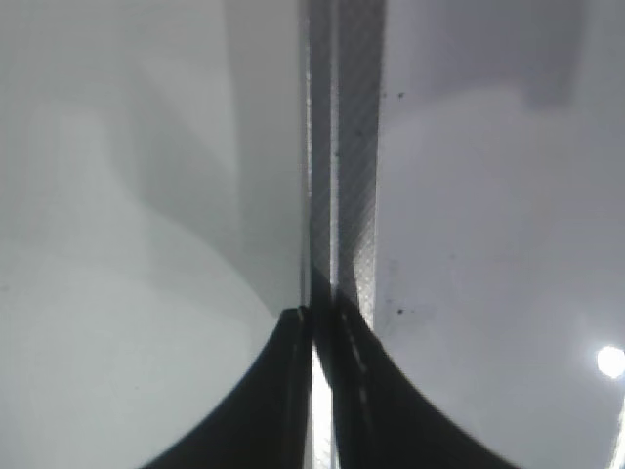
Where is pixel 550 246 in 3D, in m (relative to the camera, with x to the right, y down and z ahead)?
(0.072, 0.009, 0.147)

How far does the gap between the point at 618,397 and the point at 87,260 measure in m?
0.181

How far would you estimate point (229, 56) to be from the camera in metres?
0.119

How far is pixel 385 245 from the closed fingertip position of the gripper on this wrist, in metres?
0.039

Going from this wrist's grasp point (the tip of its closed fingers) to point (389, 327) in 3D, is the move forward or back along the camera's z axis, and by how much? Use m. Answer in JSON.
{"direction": "forward", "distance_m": 0.029}

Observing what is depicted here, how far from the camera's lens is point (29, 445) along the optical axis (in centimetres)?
15.3

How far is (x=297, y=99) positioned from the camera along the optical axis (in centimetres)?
12.5

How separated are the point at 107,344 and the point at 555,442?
0.516ft

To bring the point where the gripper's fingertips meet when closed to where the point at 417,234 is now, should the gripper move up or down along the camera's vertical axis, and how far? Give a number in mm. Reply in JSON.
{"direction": "up", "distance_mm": 31}

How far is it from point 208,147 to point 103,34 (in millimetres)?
35

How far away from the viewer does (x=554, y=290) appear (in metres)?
0.152

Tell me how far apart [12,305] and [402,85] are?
4.97 inches

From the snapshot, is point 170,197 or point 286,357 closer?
point 286,357

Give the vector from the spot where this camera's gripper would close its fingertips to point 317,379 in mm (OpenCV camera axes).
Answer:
(-1, 14, 27)

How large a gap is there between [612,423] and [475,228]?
0.099 metres

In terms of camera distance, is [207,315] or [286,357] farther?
[207,315]

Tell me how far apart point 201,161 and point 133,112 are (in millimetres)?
20

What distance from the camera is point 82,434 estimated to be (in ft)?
0.502

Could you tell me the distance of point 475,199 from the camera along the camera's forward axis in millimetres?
139

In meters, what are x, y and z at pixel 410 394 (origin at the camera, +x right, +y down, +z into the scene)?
(0.016, 0.029, 0.080)

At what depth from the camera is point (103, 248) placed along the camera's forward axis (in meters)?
0.133

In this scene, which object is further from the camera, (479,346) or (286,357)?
(479,346)

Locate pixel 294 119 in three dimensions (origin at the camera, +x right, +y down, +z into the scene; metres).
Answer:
(-0.005, -0.026, 0.126)

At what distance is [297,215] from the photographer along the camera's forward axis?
0.441 feet

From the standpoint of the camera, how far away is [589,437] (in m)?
0.175
